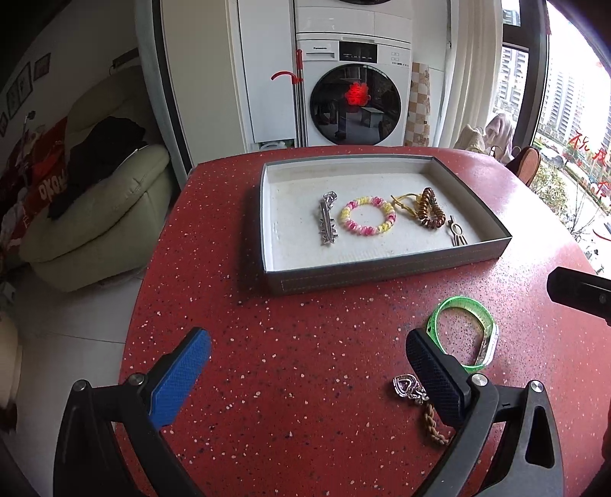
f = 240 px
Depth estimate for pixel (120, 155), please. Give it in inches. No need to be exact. 28 inches
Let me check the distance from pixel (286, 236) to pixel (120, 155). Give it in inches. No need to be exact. 40 inches
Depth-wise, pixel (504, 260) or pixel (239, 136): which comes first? Pixel (504, 260)
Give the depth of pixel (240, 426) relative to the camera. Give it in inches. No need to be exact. 6 inches
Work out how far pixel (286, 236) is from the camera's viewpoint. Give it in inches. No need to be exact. 10 inches
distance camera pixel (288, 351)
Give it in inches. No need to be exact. 7 inches
